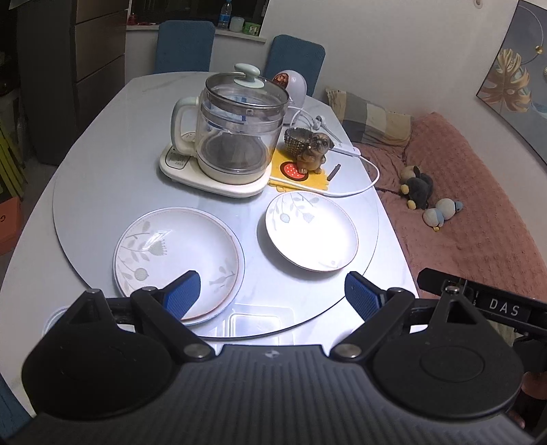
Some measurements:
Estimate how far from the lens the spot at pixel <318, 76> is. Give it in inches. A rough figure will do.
63 inches
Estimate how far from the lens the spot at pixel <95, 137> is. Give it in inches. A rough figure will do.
21 inches
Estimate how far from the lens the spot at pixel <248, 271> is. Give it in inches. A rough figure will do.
16 inches
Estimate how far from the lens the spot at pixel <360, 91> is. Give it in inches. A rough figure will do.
66 inches
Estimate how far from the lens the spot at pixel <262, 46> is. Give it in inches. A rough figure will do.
57 inches
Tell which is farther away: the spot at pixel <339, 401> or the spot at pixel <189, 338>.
the spot at pixel <189, 338>
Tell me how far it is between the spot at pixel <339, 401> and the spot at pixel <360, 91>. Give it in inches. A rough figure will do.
79 inches
